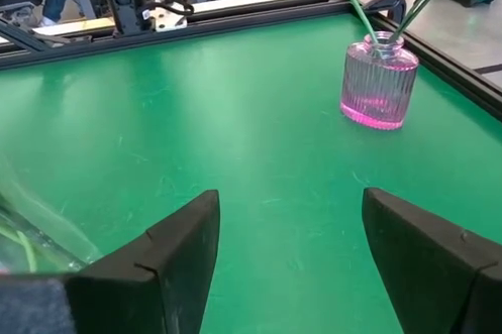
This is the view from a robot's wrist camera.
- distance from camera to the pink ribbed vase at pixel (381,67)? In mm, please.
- It's roughly 294 mm from the lens.
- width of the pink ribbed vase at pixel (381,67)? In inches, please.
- 2.6 in
